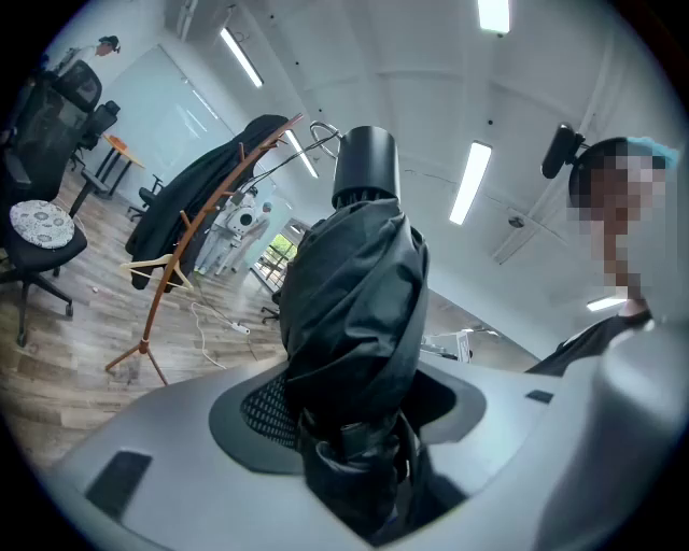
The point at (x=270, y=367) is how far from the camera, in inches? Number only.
3.1
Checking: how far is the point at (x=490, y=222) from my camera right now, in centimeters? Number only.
219.7
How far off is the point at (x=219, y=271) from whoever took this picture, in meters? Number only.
2.572
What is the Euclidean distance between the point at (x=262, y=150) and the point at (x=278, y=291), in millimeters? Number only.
2379
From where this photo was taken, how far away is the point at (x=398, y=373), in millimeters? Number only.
72
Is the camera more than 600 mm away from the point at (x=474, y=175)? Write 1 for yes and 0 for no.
1
